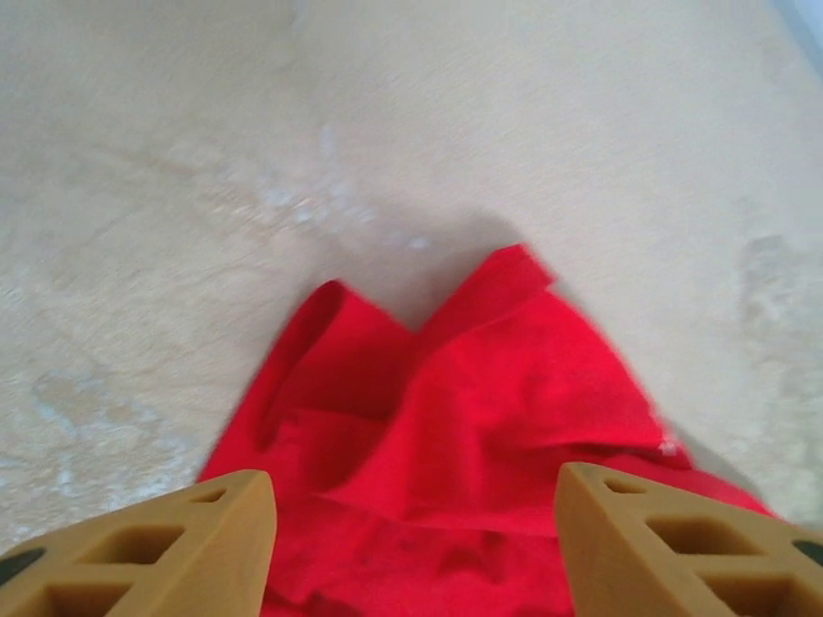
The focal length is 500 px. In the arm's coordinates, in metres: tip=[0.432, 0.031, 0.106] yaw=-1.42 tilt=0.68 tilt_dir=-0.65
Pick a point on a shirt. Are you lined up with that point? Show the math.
Shirt: at (450, 424)
Where the gripper would land if lowered straight down: (290, 411)
Offset right in the picture ≈ 0.051 m
Offset up in the picture ≈ -0.006 m
Picture right, in the arm's axes = (cos(yaw), sin(yaw)) = (cos(-1.42), sin(-1.42)) = (0.150, -0.989)
Picture up, in the arm's axes = (-sin(yaw), cos(yaw)) = (0.989, 0.150)
Move = offset right × picture right + offset up × picture up = 0.051 × (0.150, -0.989) + (-0.006) × (0.989, 0.150) = (0.002, -0.051) m
Goal = tip + move = (0.432, 0.031) + (0.002, -0.051) = (0.434, -0.020) m
Length of the move = √(0.002² + (-0.051)²) = 0.051 m
Lined up (within 0.02 m)? 0.051 ≥ 0.02, so no
